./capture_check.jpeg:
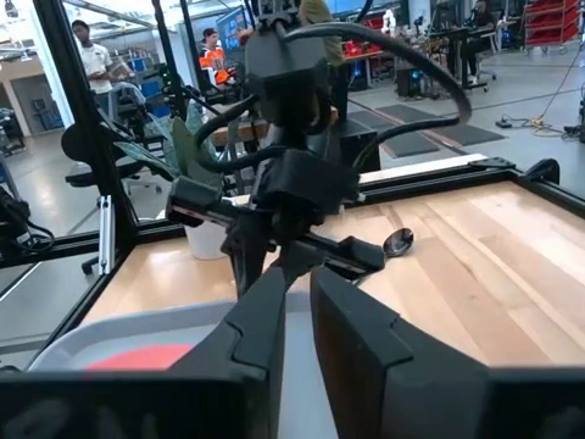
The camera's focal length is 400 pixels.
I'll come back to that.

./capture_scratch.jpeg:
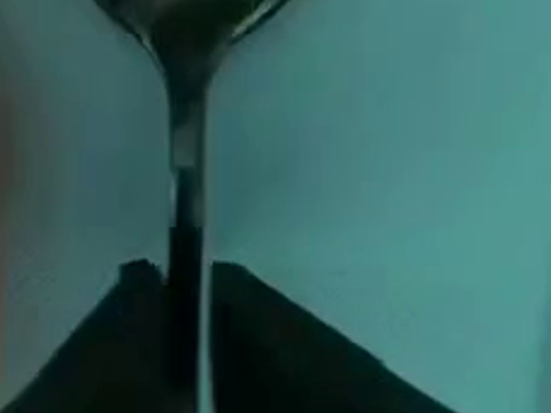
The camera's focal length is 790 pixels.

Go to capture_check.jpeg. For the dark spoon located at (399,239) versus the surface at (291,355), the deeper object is the dark spoon located at (399,239).
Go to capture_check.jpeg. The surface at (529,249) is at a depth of 52.2 centimetres.
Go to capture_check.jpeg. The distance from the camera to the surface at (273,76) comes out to 29.0 centimetres.
